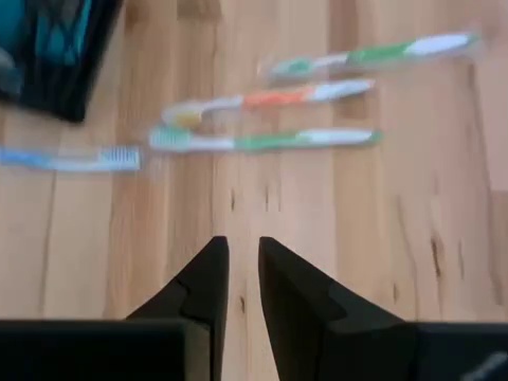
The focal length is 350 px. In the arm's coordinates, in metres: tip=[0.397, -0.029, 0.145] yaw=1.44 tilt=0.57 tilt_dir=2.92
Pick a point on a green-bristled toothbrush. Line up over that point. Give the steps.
Green-bristled toothbrush: pixel (437, 46)
Where the gripper would land: (212, 259)
Offset right in the picture ≈ 0.195 m
Offset up in the picture ≈ 0.182 m
Picture right, in the arm's axes = (cos(yaw), sin(yaw)) = (cos(1.44), sin(1.44)) = (0.130, 0.991)
Picture up, in the arm's axes = (-sin(yaw), cos(yaw)) = (-0.991, 0.130)
Move = offset right · picture right + offset up · picture up = 0.195 · (0.130, 0.991) + 0.182 · (-0.991, 0.130) = (-0.155, 0.217) m
New position = tip + move = (0.397, -0.029) + (-0.155, 0.217) = (0.242, 0.188) m
Length of the move = √((-0.155)² + 0.217²) = 0.267 m
Lined up before the move (within 0.02 m)? 0.267 ≥ 0.02, so no
